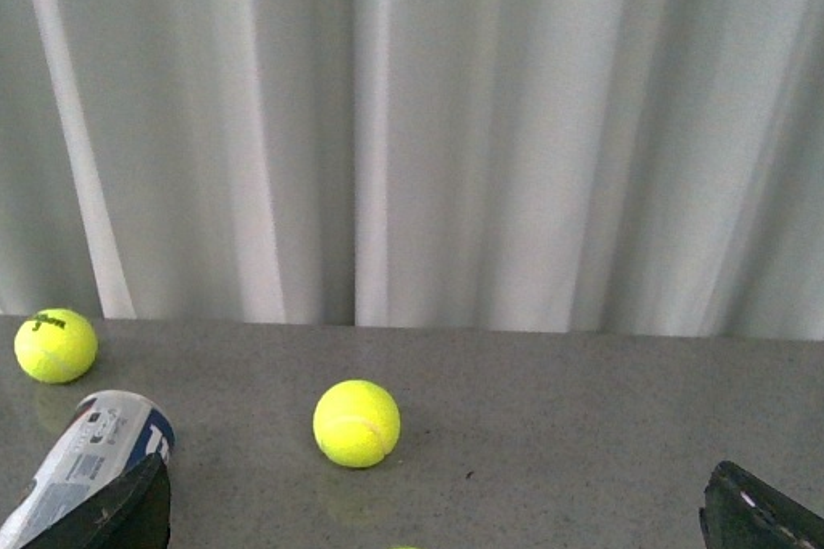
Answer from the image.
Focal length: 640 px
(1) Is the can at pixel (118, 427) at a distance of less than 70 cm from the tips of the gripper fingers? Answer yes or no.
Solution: Yes.
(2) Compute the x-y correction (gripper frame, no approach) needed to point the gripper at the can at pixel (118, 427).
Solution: 18.5 cm left, 20.7 cm down.
